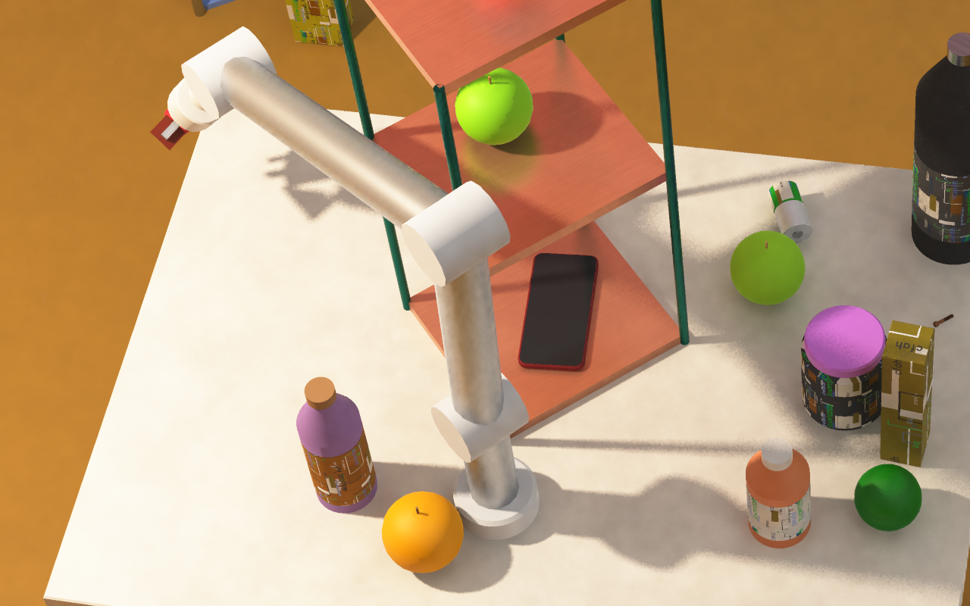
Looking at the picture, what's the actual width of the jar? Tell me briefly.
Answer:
My estimate is 8 cm.
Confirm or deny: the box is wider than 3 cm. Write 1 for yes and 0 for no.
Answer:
1
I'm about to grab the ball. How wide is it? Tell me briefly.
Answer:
Something like 7 cm.
